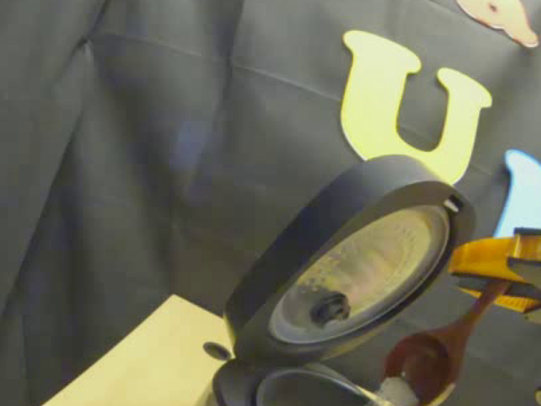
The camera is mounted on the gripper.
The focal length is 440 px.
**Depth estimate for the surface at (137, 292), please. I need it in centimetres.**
92.1cm.

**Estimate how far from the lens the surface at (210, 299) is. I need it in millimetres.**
941mm.

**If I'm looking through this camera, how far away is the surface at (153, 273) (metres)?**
0.930m.

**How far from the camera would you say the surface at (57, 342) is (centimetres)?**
92.7cm.

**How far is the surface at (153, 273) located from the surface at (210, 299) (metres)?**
0.145m.

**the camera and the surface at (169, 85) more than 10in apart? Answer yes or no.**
Yes.

